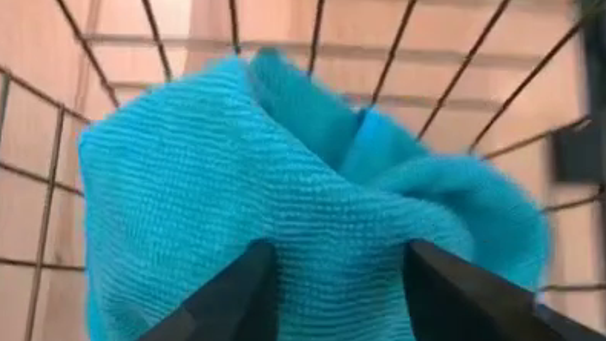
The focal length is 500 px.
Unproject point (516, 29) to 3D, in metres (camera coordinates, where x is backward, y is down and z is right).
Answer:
(-0.250, -0.070, 0.106)

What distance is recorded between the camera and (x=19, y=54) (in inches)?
8.73

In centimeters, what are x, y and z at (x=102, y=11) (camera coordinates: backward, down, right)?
(-23.1, -7.4, -9.4)

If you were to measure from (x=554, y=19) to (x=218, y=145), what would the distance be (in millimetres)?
216

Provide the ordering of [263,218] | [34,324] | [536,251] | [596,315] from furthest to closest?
[596,315] > [34,324] > [536,251] > [263,218]

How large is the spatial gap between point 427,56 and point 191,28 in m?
0.112

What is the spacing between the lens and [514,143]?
0.774ft

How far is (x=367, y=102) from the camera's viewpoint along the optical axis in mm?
232

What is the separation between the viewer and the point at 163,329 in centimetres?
6.5

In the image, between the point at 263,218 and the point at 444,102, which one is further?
the point at 444,102

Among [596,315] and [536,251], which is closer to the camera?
[536,251]

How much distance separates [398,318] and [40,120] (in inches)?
7.03

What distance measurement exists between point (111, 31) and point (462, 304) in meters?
0.208

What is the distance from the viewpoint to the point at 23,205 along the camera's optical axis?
0.206m

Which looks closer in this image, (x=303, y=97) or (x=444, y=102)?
(x=303, y=97)

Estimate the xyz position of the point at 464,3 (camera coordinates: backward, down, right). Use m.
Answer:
(-0.250, -0.083, 0.080)

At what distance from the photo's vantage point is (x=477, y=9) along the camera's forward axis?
9.88 inches

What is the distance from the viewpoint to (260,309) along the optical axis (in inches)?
3.16

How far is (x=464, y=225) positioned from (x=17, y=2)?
0.222 meters

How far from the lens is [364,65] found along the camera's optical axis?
0.779 feet

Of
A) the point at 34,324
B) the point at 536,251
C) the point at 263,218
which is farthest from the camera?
the point at 34,324

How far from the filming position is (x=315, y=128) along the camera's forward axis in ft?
0.440

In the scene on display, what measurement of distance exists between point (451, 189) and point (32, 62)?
19.5 centimetres
